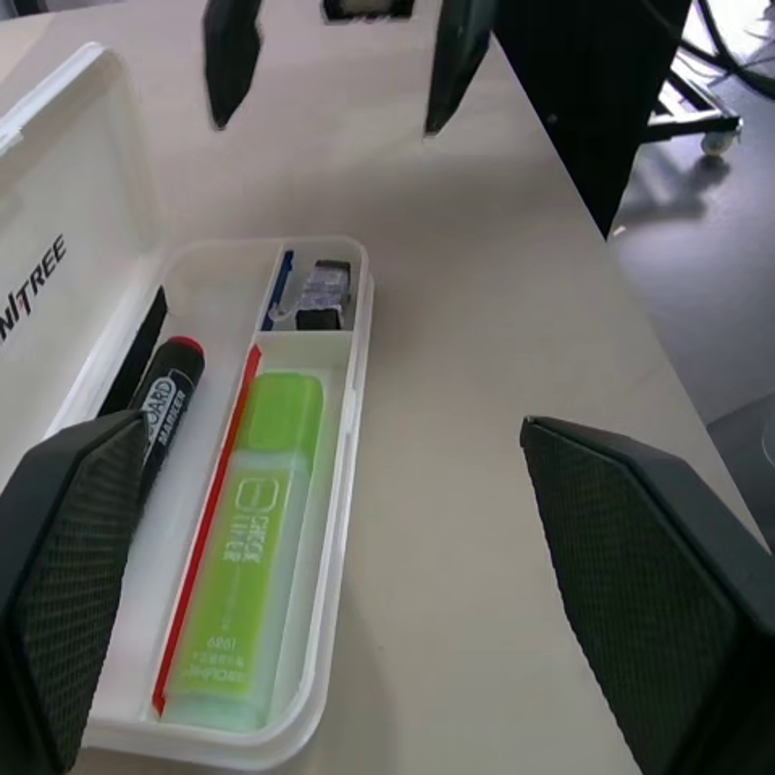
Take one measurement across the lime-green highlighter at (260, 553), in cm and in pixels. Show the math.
True span ≈ 2.4 cm
Endpoints: (208, 541), (293, 561)
Apparent span = √((293 − 208)² + (561 − 541)²) = 87 px
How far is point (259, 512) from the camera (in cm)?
17.9
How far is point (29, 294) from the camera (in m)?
0.20
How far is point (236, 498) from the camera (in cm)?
18.4
